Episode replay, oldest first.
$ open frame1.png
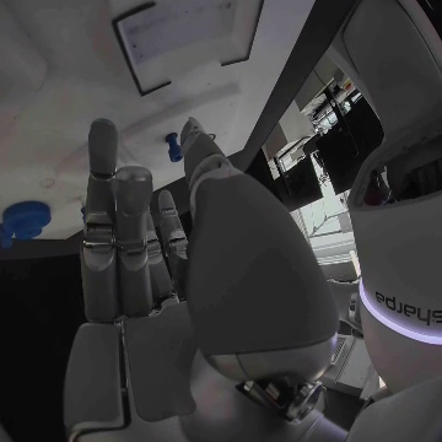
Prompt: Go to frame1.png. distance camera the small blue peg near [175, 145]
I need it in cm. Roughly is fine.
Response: 14 cm

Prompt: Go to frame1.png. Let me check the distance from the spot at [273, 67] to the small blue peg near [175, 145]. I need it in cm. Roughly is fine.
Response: 11 cm

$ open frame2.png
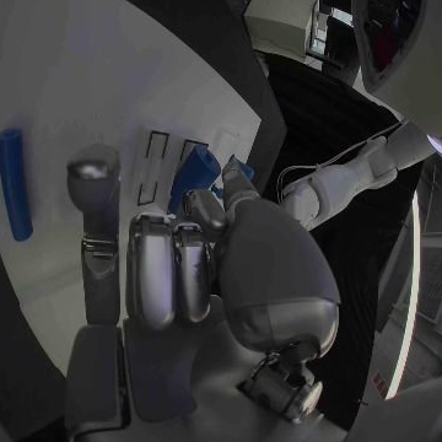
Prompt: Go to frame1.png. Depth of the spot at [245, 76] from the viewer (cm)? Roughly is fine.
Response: 12 cm

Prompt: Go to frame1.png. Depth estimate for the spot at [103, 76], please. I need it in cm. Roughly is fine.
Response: 6 cm

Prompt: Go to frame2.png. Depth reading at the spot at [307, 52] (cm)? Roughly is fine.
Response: 101 cm

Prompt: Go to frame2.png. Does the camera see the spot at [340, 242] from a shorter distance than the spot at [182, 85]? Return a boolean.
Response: false

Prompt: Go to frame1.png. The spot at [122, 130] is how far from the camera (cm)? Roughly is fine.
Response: 11 cm

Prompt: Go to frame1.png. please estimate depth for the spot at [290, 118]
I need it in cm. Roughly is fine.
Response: 135 cm

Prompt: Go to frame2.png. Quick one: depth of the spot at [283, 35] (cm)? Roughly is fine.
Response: 94 cm

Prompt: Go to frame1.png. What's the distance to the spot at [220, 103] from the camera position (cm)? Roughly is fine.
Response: 13 cm

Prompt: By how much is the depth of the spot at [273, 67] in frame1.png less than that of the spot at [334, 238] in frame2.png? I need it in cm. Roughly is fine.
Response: 89 cm

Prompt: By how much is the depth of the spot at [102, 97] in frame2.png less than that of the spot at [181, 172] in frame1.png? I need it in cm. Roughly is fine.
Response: 18 cm

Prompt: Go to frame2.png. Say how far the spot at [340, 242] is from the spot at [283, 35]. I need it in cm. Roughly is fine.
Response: 135 cm

